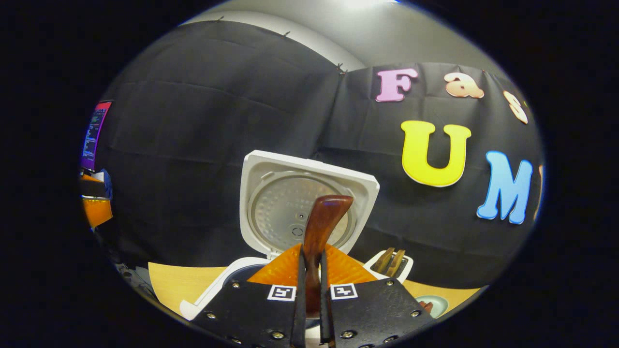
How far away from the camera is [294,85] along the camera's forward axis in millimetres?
840

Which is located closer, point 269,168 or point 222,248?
point 269,168

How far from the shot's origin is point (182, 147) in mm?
536

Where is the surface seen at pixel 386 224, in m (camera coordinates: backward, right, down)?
(-0.591, 0.337, 0.241)

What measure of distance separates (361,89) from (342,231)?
3.070 ft

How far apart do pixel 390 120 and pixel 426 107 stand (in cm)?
22.0

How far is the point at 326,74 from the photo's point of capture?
3.190 ft

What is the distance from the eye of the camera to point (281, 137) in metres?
0.86

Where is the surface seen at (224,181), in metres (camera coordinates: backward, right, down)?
(-0.754, -0.471, 0.030)

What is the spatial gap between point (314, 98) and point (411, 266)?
3.703 ft

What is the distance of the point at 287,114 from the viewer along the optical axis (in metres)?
0.86

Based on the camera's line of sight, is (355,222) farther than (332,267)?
Yes

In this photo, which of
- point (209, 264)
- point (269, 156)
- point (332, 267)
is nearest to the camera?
point (332, 267)

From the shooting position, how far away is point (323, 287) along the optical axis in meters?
0.07

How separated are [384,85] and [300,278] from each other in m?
1.01

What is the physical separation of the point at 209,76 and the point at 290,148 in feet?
2.30

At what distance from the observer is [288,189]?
0.808 ft

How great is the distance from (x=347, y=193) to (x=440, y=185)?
49.0cm

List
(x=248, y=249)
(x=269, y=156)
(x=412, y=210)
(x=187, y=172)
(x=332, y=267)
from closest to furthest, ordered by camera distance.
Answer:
1. (x=332, y=267)
2. (x=269, y=156)
3. (x=412, y=210)
4. (x=187, y=172)
5. (x=248, y=249)

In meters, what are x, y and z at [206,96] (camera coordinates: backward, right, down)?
(-0.537, -0.517, -0.454)

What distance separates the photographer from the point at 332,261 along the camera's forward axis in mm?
102

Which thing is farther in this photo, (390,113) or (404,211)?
(390,113)

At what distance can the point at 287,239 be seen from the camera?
0.27 meters
